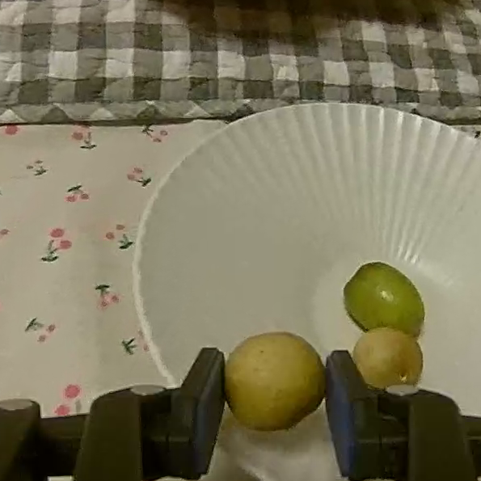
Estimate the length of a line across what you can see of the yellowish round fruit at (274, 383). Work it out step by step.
True size ~ 2.5 cm
Edge pixels: (274, 332), (274, 430)
Size in the image = 430 - 332 = 98 px
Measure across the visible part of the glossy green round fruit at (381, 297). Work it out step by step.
True size ~ 3.3 cm
Edge pixels: (344, 293), (422, 302)
Size in the image = sqrt((422 - 344)**2 + (302 - 293)**2) = 79 px
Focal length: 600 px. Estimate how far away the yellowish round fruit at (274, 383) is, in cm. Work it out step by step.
Distance from the camera = focal length * true size / size in the image = 600 * 2.5 / 98 = 15.3 cm
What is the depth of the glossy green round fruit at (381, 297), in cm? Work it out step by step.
Distance from the camera = focal length * true size / size in the image = 600 * 3.3 / 79 = 25.1 cm
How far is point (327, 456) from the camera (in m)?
0.190
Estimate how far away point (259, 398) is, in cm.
14.3
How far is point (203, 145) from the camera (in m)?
0.267
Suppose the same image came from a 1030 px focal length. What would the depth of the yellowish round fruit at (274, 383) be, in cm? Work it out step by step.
Distance from the camera = focal length * true size / size in the image = 1030 * 2.5 / 98 = 26.3 cm
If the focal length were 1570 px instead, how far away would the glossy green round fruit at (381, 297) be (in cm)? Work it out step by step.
Distance from the camera = focal length * true size / size in the image = 1570 * 3.3 / 79 = 65.6 cm
